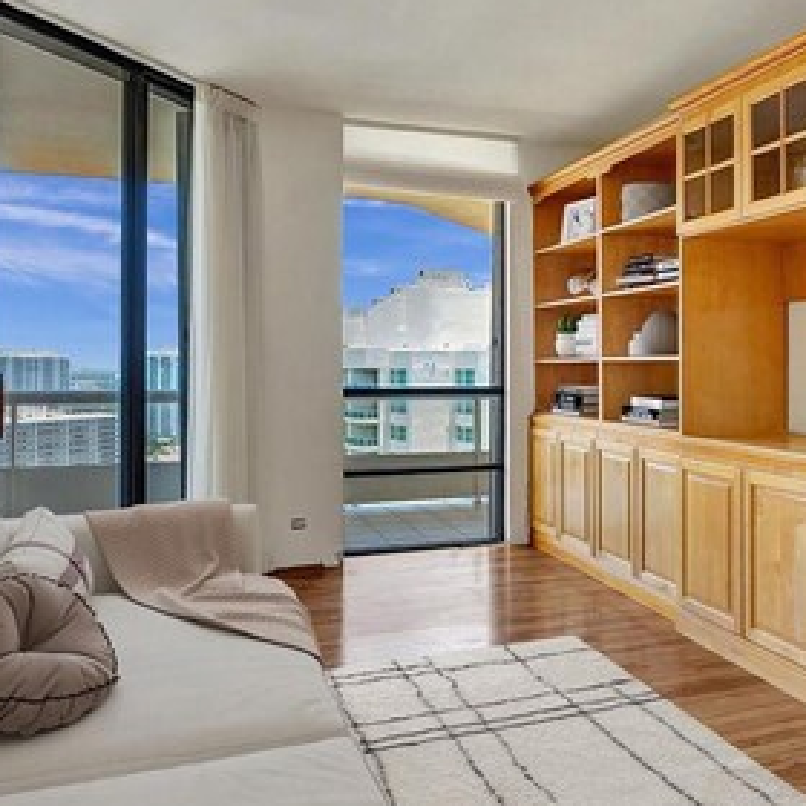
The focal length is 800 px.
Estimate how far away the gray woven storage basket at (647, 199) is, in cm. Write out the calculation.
Endpoints: (620, 202), (674, 202)
Real size: about 29.3 cm
Size in pixels = 674 - 620 = 54 px
Distance from the camera = focal length * real size / size in pixels = 800 * 29.3 / 54 = 434.1 cm
